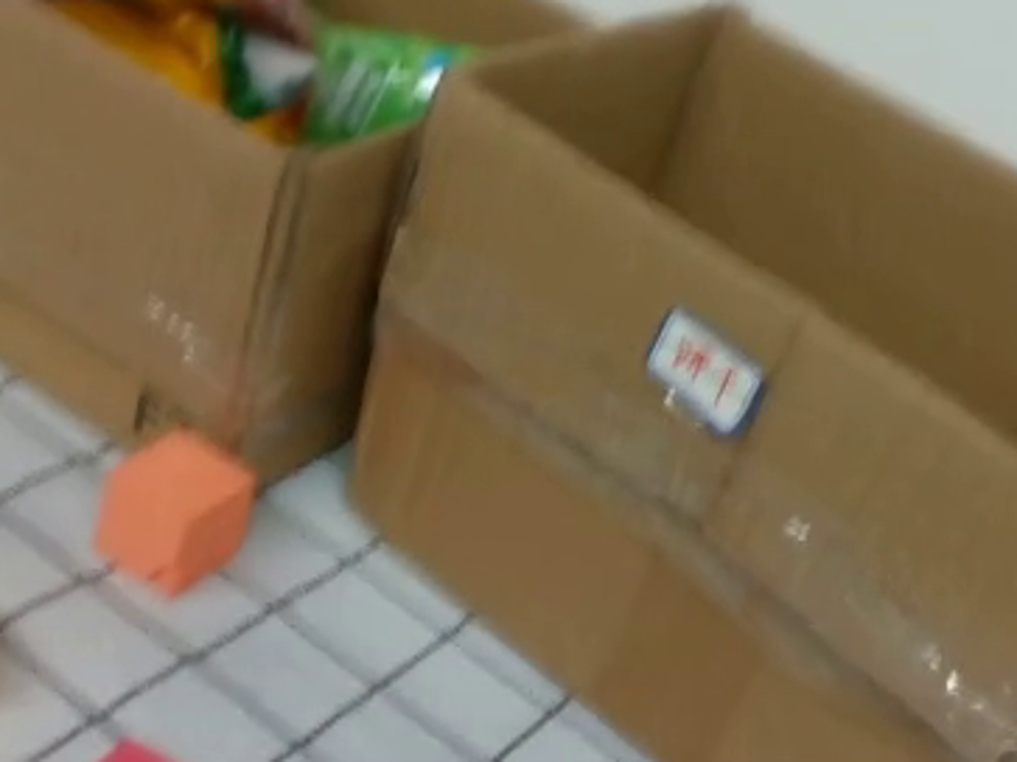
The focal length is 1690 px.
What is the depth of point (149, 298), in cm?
58.1
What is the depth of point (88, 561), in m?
0.58
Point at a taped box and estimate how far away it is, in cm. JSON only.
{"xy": [833, 572], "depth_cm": 49.7}
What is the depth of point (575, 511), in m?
0.56
